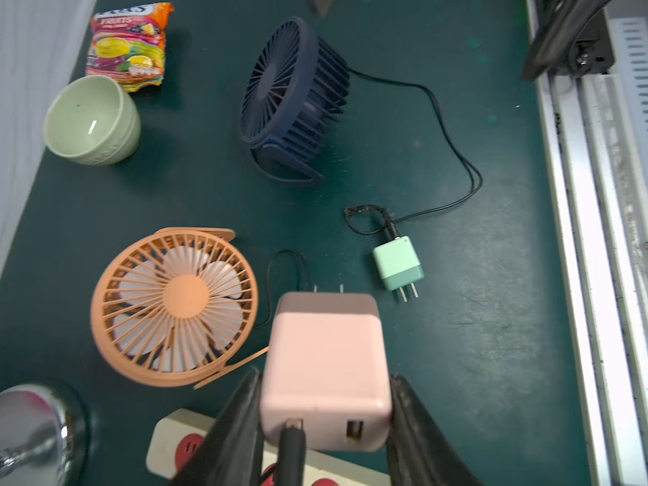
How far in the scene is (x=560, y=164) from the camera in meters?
0.31

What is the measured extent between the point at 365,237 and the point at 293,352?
0.24 m

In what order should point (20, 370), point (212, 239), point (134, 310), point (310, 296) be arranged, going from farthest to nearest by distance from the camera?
point (20, 370) → point (212, 239) → point (134, 310) → point (310, 296)

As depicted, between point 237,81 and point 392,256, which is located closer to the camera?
point 392,256

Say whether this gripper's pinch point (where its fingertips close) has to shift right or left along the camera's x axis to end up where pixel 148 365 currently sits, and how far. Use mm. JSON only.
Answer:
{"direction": "left", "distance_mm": 137}

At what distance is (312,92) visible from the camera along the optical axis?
0.826 feet

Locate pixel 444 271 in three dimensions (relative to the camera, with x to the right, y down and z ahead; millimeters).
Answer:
(134, 29, 300)

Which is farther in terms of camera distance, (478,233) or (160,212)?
(160,212)

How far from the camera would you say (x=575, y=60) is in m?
0.32

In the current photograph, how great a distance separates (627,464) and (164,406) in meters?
0.45

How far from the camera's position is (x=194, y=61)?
41.4 cm

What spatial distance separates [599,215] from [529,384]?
186mm

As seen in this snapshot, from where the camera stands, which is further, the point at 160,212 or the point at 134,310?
the point at 160,212

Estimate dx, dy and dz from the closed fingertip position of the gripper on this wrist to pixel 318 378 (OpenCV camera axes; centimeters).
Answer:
(-0.3, -1.0, -1.4)

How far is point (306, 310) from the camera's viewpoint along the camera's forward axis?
0.329 feet

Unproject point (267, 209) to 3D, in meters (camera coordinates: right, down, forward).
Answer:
(-0.072, -0.040, 0.345)

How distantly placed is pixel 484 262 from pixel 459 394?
13.0 cm

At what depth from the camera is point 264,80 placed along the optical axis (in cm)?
28.9

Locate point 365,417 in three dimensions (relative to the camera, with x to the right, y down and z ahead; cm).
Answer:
(1.2, 4.6, 7.8)

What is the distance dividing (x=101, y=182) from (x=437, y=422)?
0.51 metres

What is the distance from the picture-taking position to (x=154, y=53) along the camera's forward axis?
0.39 metres

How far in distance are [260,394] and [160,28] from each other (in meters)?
0.53

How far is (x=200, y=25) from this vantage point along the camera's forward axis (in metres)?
0.43

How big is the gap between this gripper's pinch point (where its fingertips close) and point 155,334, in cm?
19.1

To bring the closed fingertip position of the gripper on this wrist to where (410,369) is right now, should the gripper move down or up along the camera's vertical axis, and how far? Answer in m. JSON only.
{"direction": "down", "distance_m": 0.074}

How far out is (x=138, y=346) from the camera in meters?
0.22

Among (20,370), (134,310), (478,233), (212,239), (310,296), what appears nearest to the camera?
(310,296)
